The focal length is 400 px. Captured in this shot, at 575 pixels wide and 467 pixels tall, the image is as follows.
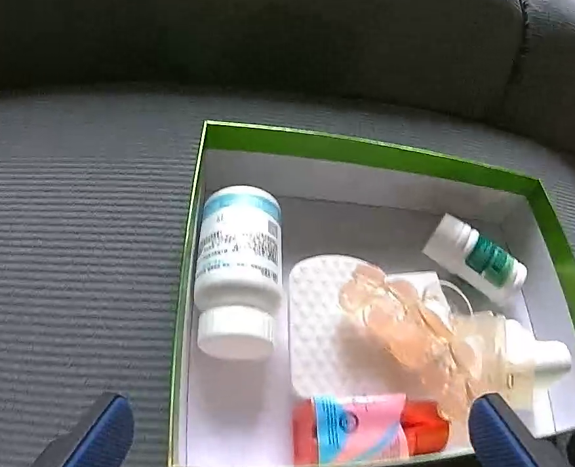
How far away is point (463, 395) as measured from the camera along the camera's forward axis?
195mm

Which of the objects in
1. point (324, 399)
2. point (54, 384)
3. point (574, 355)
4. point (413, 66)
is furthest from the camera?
point (413, 66)

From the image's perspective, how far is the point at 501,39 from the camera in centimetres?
42.6

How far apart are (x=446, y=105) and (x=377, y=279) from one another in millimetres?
346

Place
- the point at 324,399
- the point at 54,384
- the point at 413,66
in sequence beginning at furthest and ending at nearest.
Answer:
the point at 413,66 > the point at 54,384 > the point at 324,399

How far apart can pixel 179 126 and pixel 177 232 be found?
12.2 centimetres

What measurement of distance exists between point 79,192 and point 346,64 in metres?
0.317

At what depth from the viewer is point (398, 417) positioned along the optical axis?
17.8 cm

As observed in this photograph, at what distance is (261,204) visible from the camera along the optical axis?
9.55 inches

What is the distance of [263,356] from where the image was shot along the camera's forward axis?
0.215 m

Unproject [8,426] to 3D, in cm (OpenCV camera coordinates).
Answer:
(-17.1, 10.9, 17.7)

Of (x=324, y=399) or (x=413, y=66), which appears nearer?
(x=324, y=399)

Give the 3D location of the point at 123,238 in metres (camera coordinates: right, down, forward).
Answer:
(-0.117, 0.001, 0.271)

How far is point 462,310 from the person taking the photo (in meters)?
0.282

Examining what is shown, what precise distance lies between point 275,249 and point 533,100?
0.463 meters

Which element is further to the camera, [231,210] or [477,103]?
[477,103]

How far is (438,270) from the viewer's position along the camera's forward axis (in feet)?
0.981

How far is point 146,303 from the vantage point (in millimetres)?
245

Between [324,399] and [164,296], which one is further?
[164,296]

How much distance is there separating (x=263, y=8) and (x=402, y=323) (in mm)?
354

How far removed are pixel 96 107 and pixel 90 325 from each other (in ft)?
0.745

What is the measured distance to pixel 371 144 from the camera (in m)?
0.268

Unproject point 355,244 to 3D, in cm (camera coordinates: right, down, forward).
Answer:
(5.1, 0.8, 29.8)
